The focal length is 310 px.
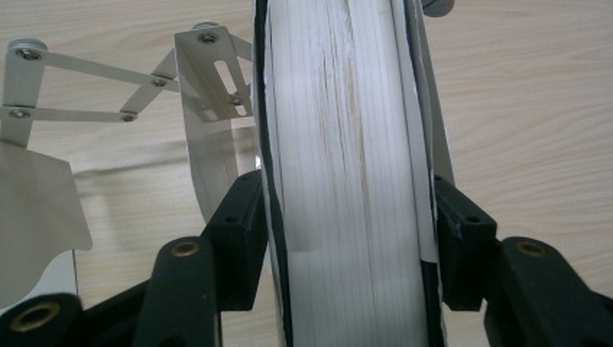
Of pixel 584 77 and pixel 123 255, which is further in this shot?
pixel 584 77

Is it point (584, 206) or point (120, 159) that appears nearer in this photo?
point (120, 159)

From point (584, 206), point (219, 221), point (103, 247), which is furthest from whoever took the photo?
point (584, 206)

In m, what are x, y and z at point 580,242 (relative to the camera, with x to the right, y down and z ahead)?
(0.272, 0.068, 0.306)

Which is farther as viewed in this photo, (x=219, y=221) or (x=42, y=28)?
(x=42, y=28)

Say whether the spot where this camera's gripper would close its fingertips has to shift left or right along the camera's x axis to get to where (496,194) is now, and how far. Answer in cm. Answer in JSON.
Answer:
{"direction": "right", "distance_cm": 17.7}

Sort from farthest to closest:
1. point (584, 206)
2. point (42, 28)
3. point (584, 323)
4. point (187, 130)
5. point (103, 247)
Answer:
point (584, 206), point (42, 28), point (103, 247), point (187, 130), point (584, 323)

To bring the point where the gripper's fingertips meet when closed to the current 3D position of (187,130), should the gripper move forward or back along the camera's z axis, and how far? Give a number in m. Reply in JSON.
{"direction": "forward", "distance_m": 0.023}

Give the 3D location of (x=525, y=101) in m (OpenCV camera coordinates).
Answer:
(0.230, -0.074, 0.324)

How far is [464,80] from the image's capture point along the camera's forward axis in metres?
0.322

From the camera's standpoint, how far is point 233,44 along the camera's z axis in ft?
0.517

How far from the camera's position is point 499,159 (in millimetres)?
312

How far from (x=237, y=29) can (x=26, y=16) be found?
0.637 ft

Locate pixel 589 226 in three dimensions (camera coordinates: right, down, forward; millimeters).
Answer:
(283, 53, 310)

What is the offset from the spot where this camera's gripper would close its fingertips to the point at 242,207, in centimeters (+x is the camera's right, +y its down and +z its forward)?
(-2.7, 0.2, -3.3)

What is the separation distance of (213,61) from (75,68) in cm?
6.7

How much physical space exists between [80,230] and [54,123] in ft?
0.365

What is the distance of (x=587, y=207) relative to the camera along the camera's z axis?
31.2 cm

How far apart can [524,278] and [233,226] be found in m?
0.059

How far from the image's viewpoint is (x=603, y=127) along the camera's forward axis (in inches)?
12.89

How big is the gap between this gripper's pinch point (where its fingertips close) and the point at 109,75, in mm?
143

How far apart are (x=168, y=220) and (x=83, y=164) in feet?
0.299

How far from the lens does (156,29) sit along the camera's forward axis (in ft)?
0.985

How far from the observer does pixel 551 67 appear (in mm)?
333

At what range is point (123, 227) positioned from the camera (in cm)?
26.9

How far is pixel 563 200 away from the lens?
12.26 inches

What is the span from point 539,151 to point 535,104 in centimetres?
5.0
